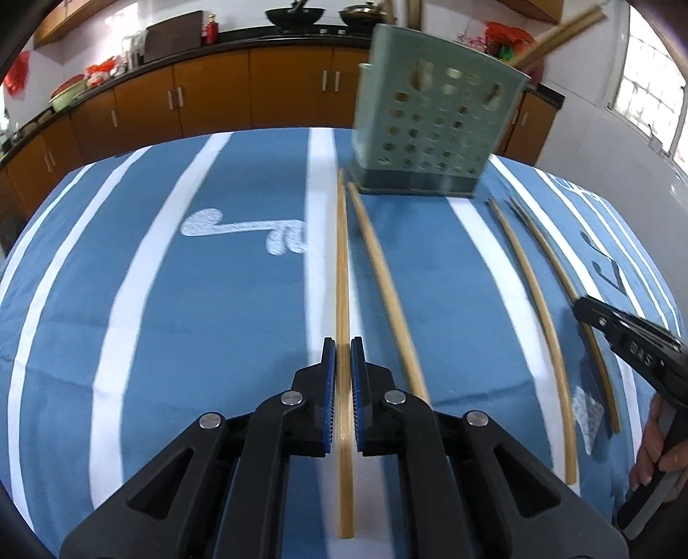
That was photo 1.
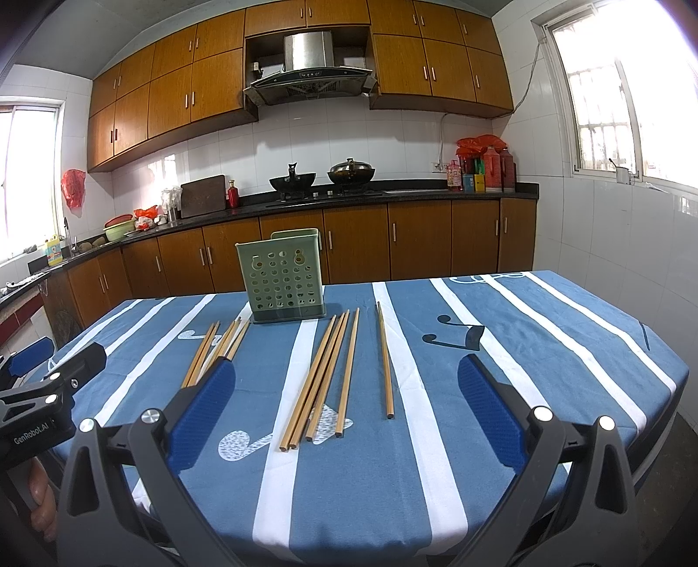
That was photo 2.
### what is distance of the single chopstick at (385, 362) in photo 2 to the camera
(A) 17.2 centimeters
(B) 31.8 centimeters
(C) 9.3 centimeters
(B)

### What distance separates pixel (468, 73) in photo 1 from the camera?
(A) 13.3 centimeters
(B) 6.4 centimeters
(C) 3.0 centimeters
(A)

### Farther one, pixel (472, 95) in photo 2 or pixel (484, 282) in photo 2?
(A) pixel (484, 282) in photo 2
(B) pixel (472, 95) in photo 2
(B)

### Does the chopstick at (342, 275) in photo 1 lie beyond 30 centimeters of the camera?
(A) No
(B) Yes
(A)

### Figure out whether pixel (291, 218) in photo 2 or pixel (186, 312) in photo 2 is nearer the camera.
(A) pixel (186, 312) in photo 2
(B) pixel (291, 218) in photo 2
(A)

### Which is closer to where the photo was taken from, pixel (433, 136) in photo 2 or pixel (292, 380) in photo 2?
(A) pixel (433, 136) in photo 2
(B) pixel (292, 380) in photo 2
(B)

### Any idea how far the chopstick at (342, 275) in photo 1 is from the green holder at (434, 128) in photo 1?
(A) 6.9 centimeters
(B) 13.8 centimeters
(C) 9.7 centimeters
(B)

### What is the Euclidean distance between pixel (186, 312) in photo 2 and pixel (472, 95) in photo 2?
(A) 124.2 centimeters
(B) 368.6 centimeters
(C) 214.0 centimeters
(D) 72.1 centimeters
(C)

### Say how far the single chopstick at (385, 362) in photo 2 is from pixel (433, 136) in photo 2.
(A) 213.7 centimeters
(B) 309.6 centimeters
(A)

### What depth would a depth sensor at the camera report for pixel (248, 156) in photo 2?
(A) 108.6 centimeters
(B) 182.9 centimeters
(B)

